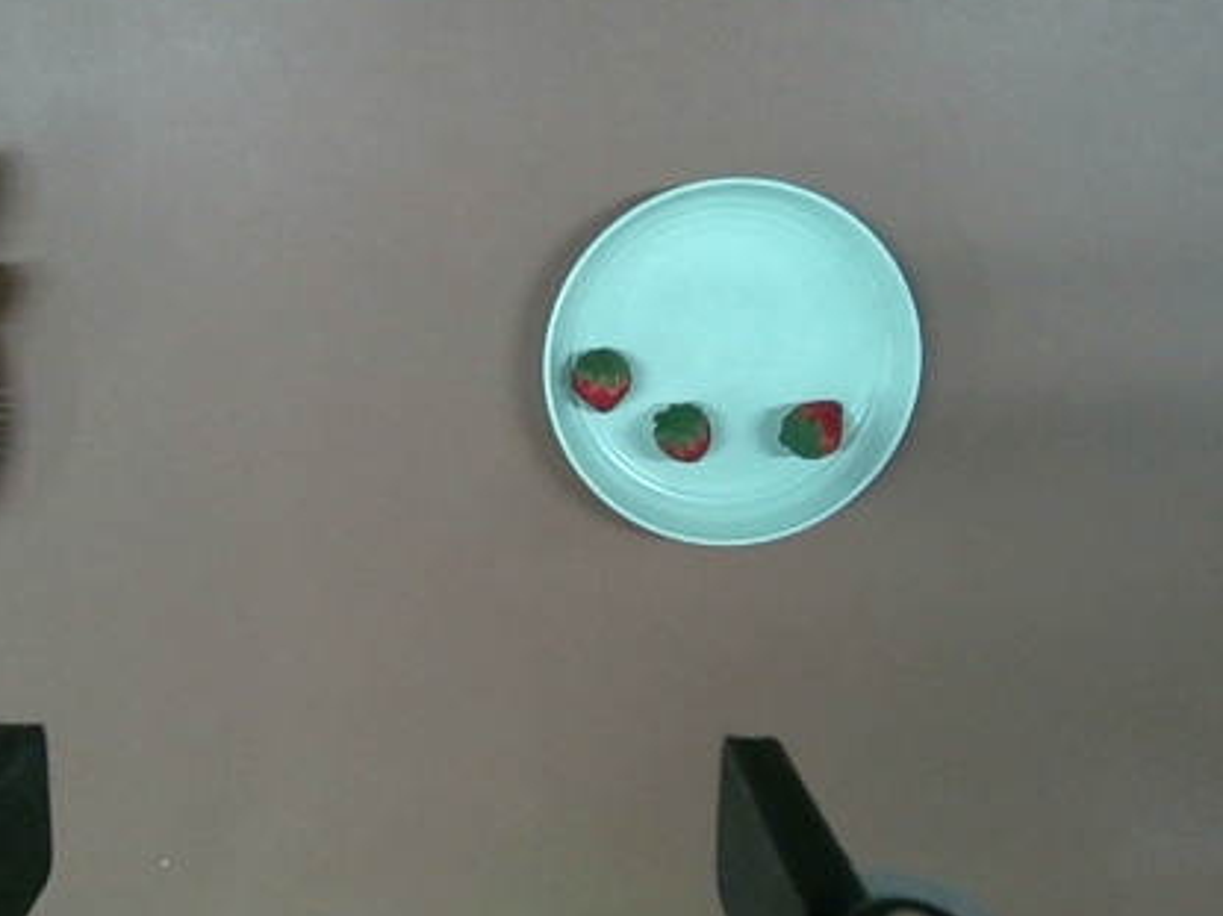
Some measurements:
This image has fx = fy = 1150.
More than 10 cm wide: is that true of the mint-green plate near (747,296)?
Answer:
yes
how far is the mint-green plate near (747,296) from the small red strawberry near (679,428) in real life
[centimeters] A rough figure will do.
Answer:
about 8 cm
